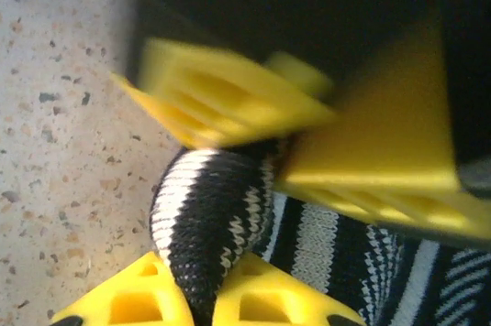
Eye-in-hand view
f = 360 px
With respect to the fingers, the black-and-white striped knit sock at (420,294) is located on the right.
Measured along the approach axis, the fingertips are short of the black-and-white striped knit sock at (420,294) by 2.9 centimeters.
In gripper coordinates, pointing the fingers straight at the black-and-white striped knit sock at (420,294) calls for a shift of 8.4 centimeters right and 4.1 centimeters down.
